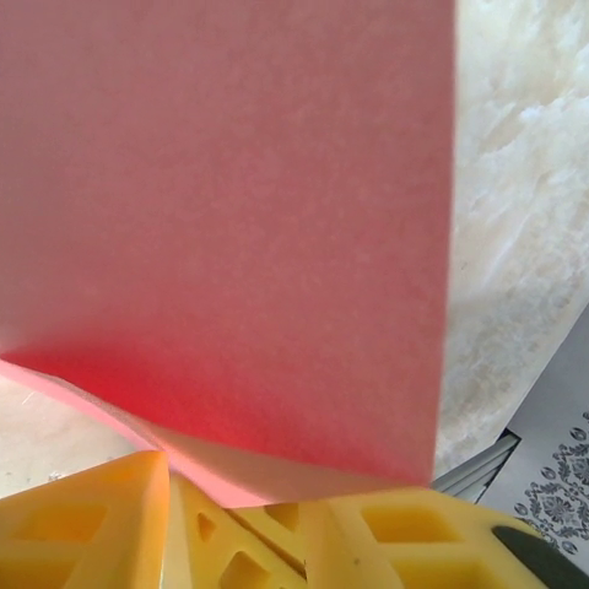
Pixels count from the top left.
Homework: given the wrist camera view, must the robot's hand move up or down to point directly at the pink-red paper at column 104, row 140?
up
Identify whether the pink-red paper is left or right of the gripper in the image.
left
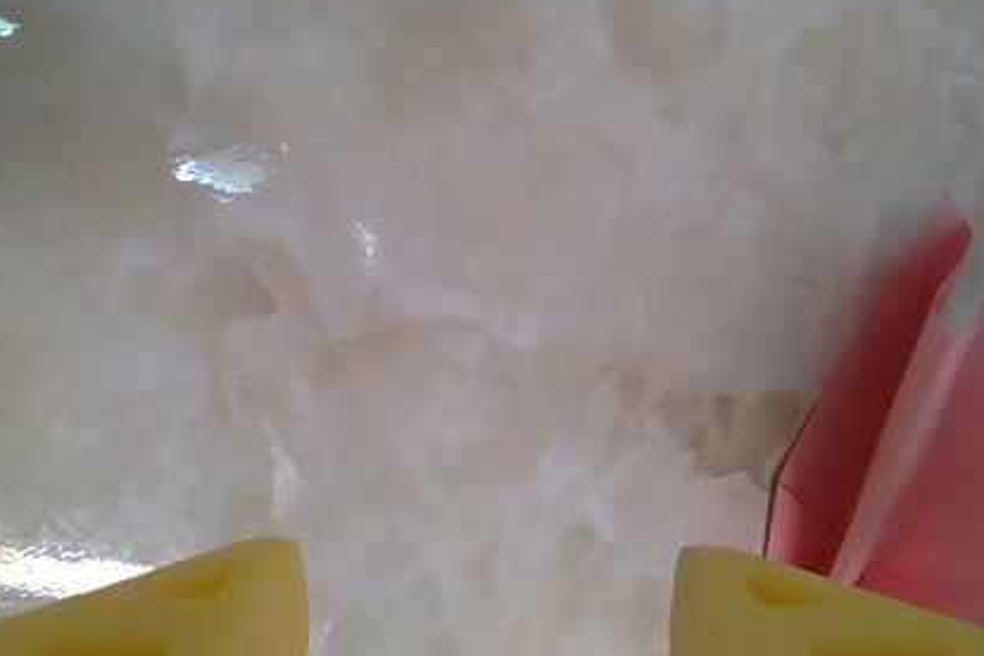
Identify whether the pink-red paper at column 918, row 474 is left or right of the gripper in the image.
right
